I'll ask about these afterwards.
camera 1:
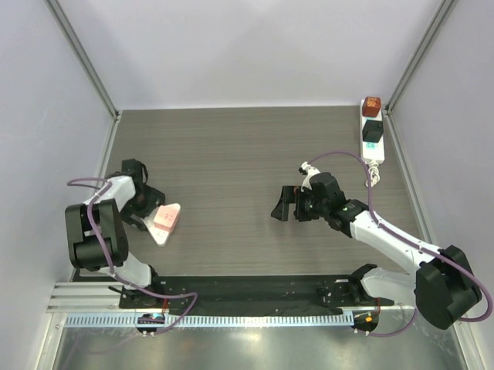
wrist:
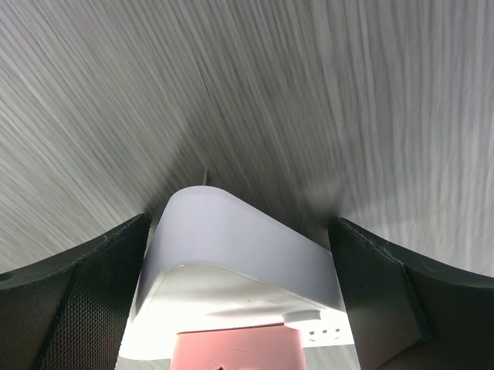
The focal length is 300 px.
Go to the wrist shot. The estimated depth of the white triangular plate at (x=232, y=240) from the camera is 10 cm.
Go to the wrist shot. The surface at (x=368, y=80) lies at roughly 11 cm from the camera.
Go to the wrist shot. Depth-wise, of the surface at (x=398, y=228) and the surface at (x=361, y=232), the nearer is the surface at (x=361, y=232).
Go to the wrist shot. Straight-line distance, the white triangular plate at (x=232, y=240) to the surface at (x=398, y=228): 10 cm.
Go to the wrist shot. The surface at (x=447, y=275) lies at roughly 8 cm from the camera.
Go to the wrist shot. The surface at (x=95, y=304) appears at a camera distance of 10 cm.
